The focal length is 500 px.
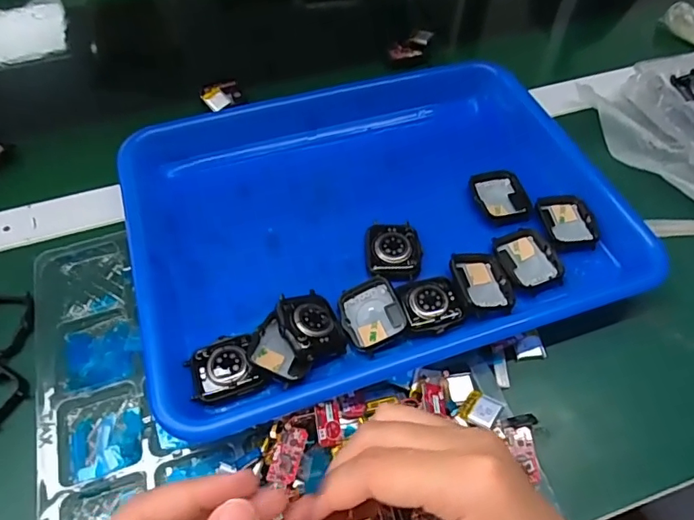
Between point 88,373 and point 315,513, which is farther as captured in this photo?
point 88,373

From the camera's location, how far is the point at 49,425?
0.29 meters

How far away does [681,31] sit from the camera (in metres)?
0.51

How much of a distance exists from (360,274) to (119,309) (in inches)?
6.39

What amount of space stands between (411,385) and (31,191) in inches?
14.09

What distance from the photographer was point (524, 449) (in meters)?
0.28

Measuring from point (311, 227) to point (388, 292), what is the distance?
0.275 ft

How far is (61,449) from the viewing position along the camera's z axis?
0.929 ft

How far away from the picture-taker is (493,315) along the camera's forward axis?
31.5cm

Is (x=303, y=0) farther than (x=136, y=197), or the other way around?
(x=303, y=0)

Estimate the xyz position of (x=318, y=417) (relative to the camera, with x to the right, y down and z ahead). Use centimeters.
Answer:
(-1.5, 8.4, 26.7)

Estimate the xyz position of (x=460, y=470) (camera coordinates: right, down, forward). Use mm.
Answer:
(41, 75, 178)

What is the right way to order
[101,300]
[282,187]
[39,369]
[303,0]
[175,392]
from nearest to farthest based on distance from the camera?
[175,392] → [39,369] → [101,300] → [282,187] → [303,0]

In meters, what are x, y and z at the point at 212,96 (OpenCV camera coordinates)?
(-0.118, -0.144, 0.441)

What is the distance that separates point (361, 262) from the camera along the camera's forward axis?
34.0cm

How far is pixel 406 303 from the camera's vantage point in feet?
1.03

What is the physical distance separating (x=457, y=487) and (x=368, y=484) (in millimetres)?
32

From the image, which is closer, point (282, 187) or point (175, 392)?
point (175, 392)

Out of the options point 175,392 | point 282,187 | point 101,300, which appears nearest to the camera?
point 175,392

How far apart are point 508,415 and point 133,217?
267 millimetres

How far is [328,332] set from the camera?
0.29 metres

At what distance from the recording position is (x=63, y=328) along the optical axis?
32.3 cm

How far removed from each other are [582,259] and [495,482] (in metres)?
0.22
